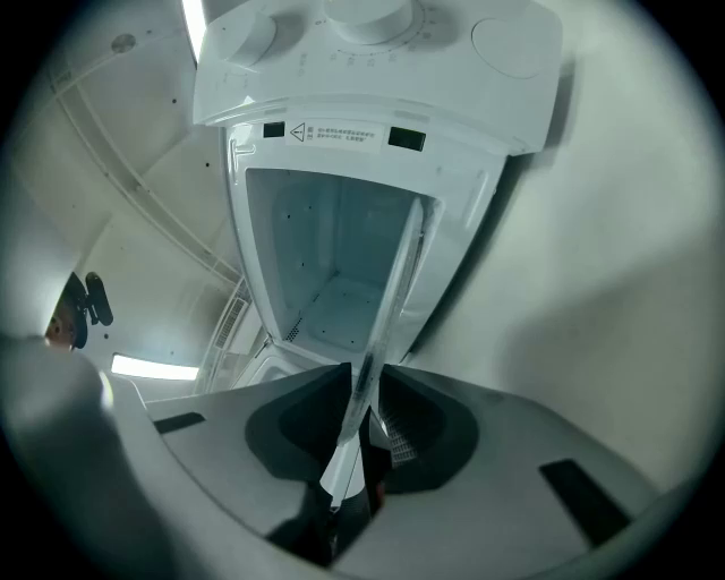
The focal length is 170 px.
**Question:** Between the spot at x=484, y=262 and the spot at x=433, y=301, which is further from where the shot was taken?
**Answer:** The spot at x=433, y=301

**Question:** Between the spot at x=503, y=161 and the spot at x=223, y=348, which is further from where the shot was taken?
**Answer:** The spot at x=223, y=348

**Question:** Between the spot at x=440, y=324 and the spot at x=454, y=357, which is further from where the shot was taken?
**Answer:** The spot at x=440, y=324

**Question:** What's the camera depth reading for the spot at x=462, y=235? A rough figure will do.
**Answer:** 11 cm

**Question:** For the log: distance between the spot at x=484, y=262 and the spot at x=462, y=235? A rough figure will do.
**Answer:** 3 cm

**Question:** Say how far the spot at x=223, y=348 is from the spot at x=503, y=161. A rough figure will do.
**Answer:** 353 cm

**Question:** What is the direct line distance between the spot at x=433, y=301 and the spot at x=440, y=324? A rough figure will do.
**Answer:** 4 cm

